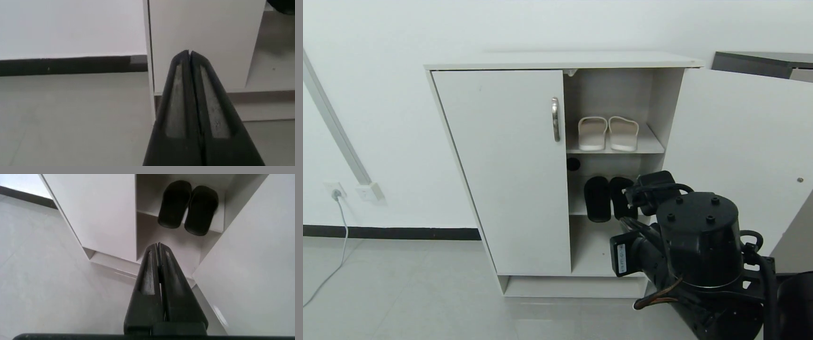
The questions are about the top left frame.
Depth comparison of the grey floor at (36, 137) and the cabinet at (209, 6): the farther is the grey floor.
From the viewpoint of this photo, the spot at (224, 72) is 58.3 centimetres away.
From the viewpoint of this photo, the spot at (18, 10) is 76.2 centimetres away.
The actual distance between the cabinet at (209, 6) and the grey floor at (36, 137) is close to 57.9 centimetres.
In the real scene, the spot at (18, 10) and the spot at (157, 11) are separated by 48.9 centimetres, point to point.
